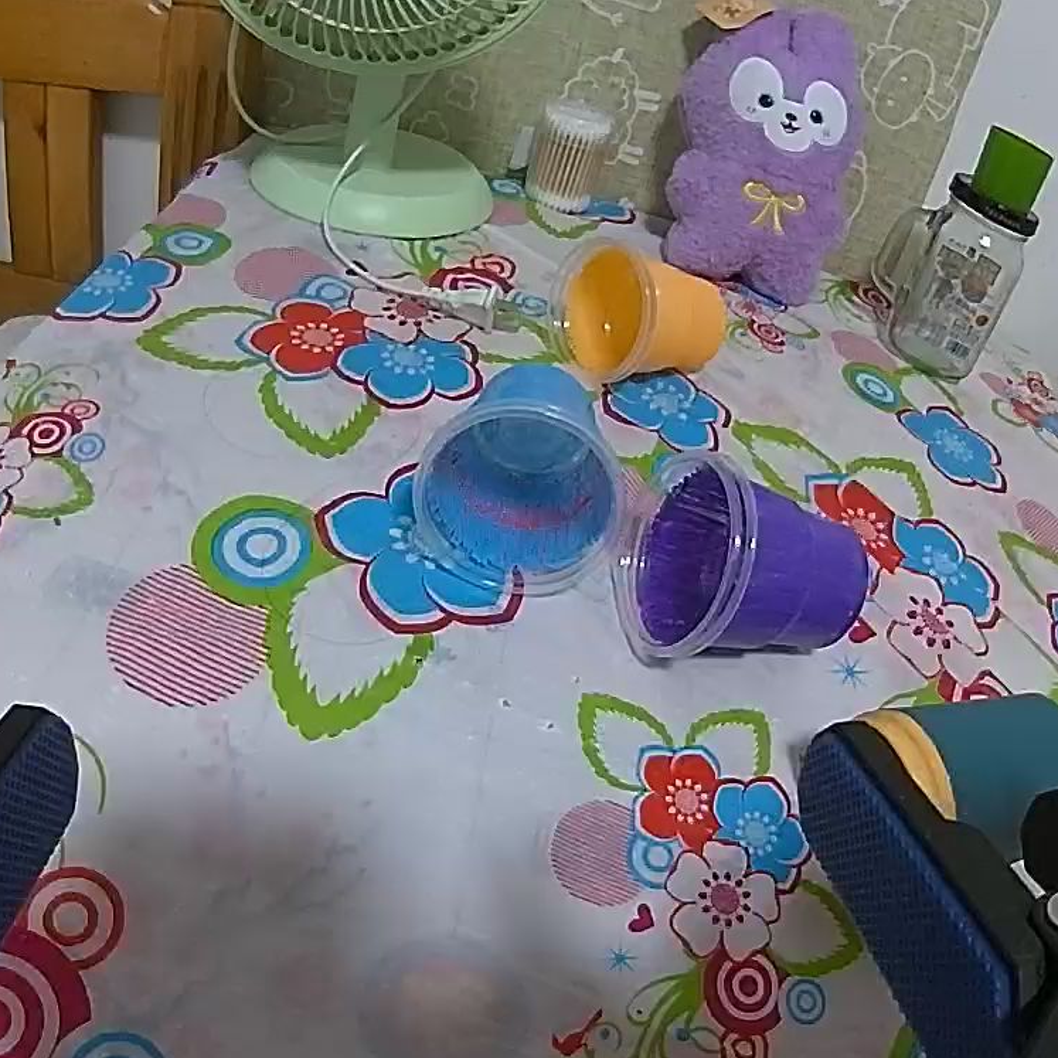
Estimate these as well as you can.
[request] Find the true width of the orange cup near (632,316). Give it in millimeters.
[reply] Close to 62 millimeters.
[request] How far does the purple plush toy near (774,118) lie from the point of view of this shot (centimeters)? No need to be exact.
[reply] 54 centimeters.
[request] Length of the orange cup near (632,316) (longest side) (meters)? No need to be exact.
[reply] close to 0.09 meters
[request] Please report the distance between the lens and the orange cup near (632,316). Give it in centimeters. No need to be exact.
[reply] That's 45 centimeters.
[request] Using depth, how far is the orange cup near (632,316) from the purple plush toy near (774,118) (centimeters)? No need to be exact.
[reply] Best guess: 23 centimeters.
